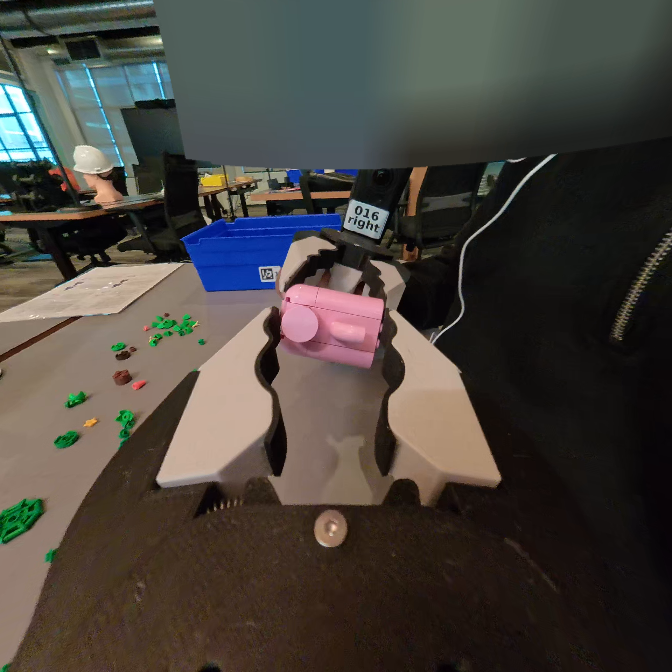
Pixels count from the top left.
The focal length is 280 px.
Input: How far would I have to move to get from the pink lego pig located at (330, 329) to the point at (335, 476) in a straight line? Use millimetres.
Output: 139
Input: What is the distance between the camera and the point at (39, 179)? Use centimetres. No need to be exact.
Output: 182
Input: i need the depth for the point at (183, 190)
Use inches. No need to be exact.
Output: 81
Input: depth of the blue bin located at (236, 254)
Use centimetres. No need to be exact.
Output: 50
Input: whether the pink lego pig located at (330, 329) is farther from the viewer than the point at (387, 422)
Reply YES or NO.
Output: YES.
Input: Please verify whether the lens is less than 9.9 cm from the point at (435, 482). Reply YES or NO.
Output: YES.
